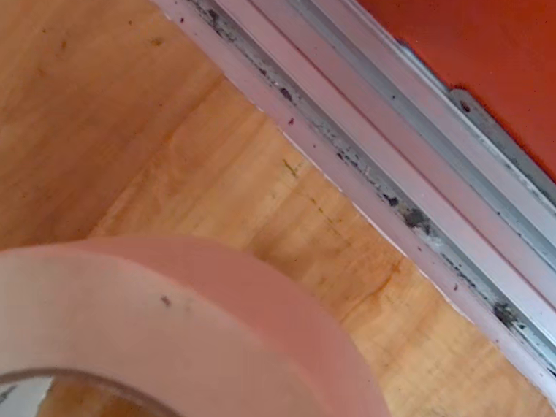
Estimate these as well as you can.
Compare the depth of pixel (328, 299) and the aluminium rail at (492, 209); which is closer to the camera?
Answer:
Pixel (328, 299)
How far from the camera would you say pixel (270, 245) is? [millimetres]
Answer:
Approximately 175 millimetres
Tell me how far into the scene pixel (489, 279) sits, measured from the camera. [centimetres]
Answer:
Approximately 19.4 centimetres
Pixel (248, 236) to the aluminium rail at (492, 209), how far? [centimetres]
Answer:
Approximately 10.6 centimetres
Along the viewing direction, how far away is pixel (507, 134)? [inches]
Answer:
Approximately 7.9 inches
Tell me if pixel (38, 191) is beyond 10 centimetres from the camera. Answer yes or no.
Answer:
Yes
